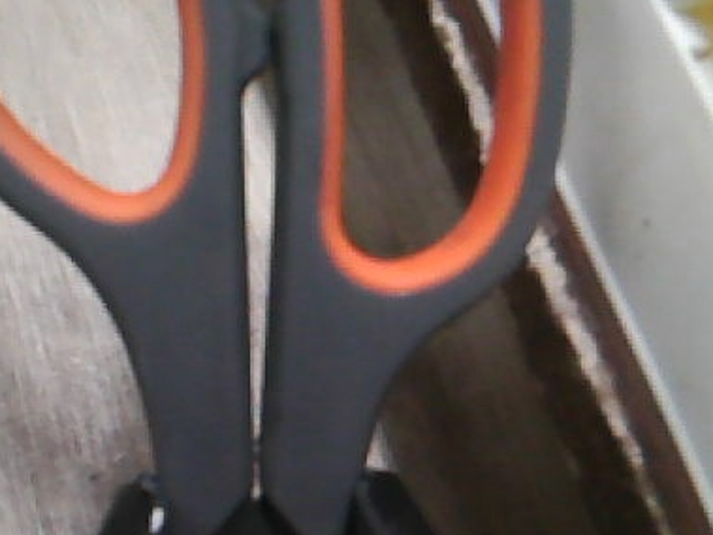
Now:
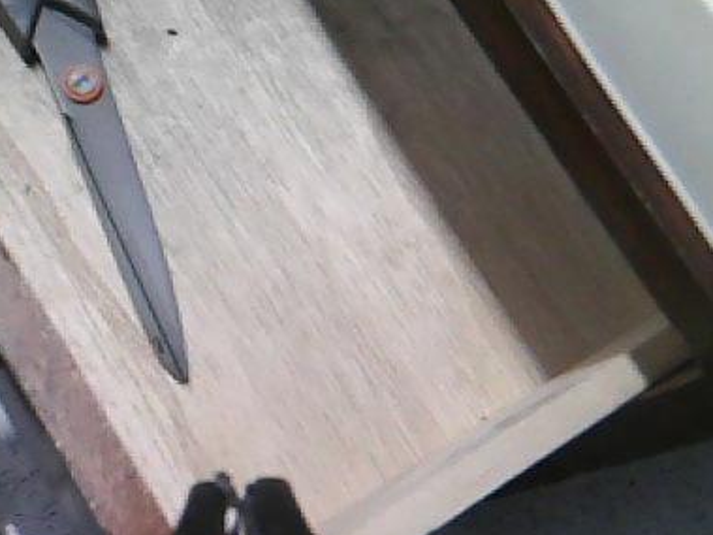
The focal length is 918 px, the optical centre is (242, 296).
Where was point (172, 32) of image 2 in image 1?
hidden
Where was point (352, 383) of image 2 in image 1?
out of view
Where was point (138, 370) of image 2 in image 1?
out of view
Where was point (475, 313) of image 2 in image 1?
out of view
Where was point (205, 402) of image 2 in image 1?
out of view
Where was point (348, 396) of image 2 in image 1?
out of view
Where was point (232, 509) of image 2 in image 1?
on the gripper
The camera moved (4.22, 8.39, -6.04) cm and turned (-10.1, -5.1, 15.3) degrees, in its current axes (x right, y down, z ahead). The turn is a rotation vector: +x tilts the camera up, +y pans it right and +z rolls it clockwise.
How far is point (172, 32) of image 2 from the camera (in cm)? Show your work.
Match in image 1: hidden, so can't triangulate
Depth by eye ≈ 25.8 cm
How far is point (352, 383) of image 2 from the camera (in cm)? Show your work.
Match in image 1: out of view, so can't triangulate
Depth by eye ≈ 23.4 cm
